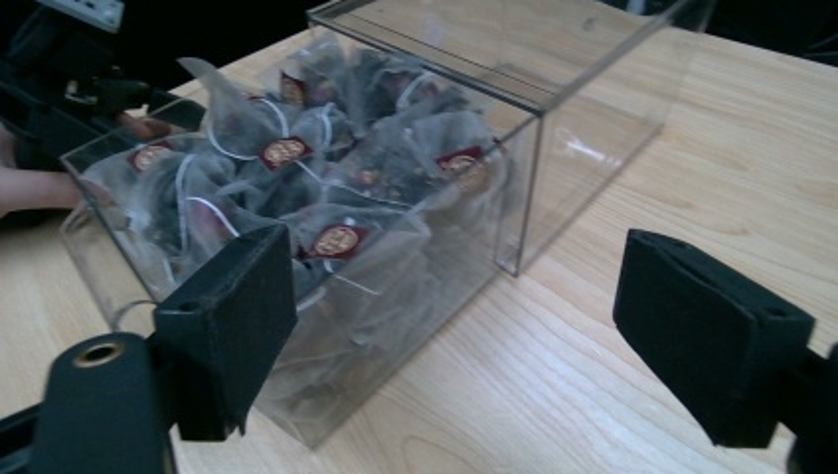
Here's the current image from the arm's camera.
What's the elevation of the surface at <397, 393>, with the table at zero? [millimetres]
approx. 0 mm
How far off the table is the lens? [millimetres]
approx. 205 mm
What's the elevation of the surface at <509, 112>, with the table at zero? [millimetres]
approx. 102 mm
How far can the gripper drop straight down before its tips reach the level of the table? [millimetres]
approx. 115 mm
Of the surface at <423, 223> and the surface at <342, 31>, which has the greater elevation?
the surface at <342, 31>
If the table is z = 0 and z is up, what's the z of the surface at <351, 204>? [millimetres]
approx. 85 mm
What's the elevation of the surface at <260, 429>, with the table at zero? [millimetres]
approx. 0 mm
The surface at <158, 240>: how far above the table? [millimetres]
approx. 79 mm
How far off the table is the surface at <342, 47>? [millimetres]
approx. 104 mm
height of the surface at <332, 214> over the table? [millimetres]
approx. 85 mm
